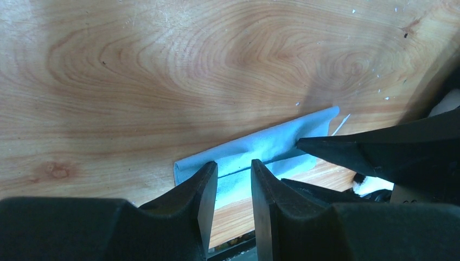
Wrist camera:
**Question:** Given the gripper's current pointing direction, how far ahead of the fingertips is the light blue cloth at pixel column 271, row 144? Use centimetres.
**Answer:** That'd be 2.1 centimetres.

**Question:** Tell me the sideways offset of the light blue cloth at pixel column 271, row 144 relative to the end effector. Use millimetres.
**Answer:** 27 millimetres to the right, roughly.

